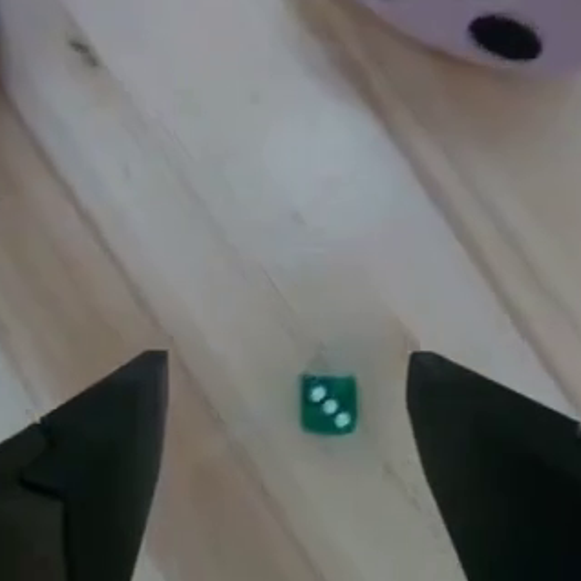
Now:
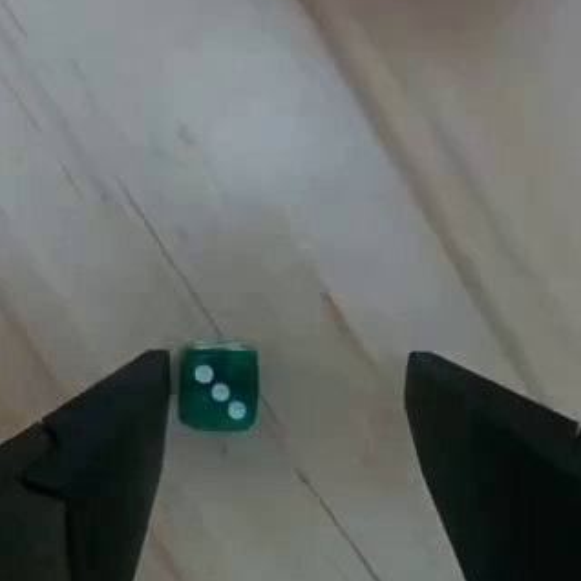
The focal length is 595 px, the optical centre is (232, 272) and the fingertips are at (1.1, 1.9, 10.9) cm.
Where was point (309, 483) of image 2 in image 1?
[393, 473]
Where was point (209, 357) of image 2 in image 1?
[320, 381]
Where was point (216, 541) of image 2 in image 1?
[327, 523]
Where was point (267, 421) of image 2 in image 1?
[365, 427]
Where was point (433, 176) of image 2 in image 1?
[482, 235]
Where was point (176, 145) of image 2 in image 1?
[286, 221]
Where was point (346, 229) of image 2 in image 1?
[415, 279]
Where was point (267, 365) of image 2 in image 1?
[363, 385]
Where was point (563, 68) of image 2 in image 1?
out of view
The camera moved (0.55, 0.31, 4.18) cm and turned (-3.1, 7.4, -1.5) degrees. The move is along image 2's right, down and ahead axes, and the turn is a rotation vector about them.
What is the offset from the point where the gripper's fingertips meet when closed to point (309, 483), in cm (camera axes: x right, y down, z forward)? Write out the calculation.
Match in image 1: (393, 473)
Lens distortion: small
Corrected for the turn = (393, 473) rotated by (3.1, -7.4, 1.5) degrees = (306, 436)
Parallax in y = 436 - 483 = -47 px
Pixels from centre = 436 - 272 = 164 px
Depth = (focal length * move down - pixels from centre * move ahead) / parallax = (595 * 0.31 - 164 * 4.18) / (-47) = (184.45 - 685.52) / (-47) = -501.07 / (-47) = 10.7 cm
Right of the camera = (x - centre x) * depth / focal length = (309 - 232) * 10.7 / 595 = 1.4 cm
Down from the camera = (y - centre y) * depth / focal length = (483 - 272) * 10.7 / 595 = 3.8 cm
Offset = (right, down, depth) - fingertips = (1.4, 3.8, 10.7) - (1.1, 1.9, 10.9) = (0.3, 1.9, -0.2) cm
If I closed now, would that point be between the fingertips? maybe
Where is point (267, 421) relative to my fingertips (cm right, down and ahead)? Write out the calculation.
Match in image 1: (365, 427)
Lens distortion: small
Corrected for the turn = (365, 427) rotated by (3.1, -7.4, 1.5) degrees = (281, 393)
Parallax in y = 393 - 421 = -28 px
Pixels from centre = 393 - 272 = 121 px
Depth = (focal length * move down - pixels from centre * move ahead) / parallax = (595 * 0.31 - 121 * 4.18) / (-28) = (184.45 - 505.78) / (-28) = -321.33 / (-28) = 11.5 cm
Right of the camera = (x - centre x) * depth / focal length = (267 - 232) * 11.5 / 595 = 0.7 cm
Down from the camera = (y - centre y) * depth / focal length = (421 - 272) * 11.5 / 595 = 2.9 cm
Offset = (right, down, depth) - fingertips = (0.7, 2.9, 11.5) - (1.1, 1.9, 10.9) = (-0.4, 1.0, 0.6) cm
If I closed now, would that point be between the fingertips? maybe
